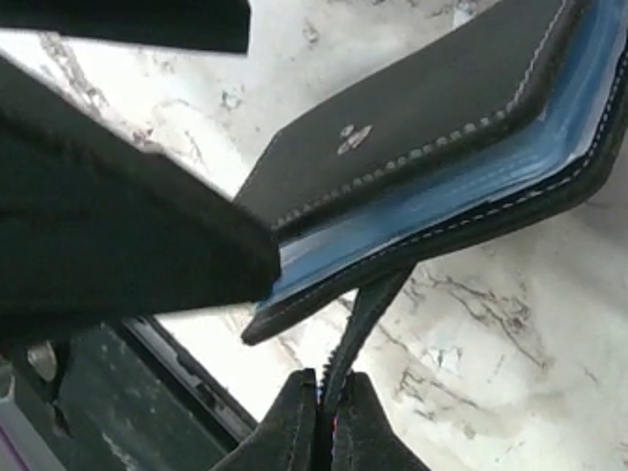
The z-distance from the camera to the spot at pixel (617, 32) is 12.7 centimetres.
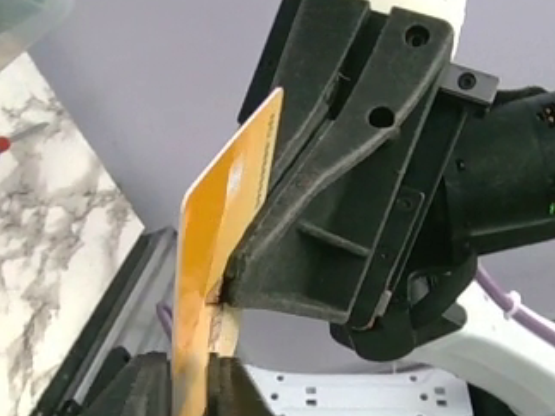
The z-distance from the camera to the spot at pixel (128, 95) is 74.9 centimetres.
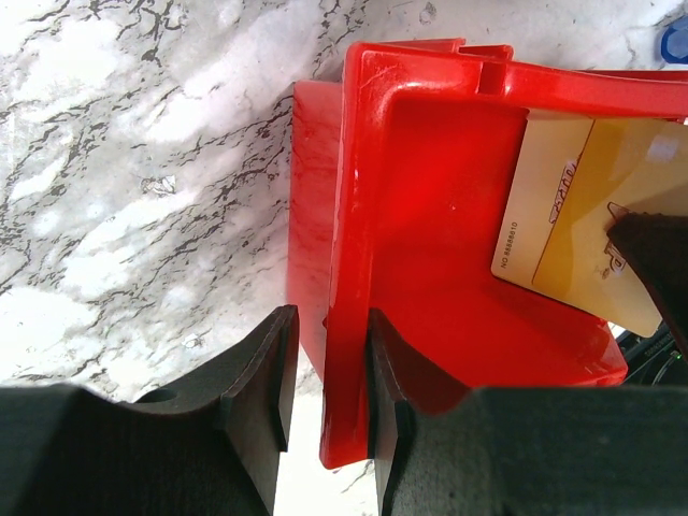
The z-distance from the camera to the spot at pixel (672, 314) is 15.3 centimetres.
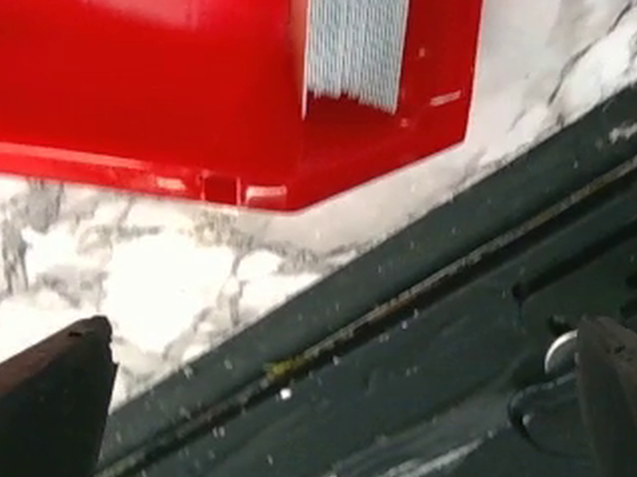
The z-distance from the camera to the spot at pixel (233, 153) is 17.9 centimetres.
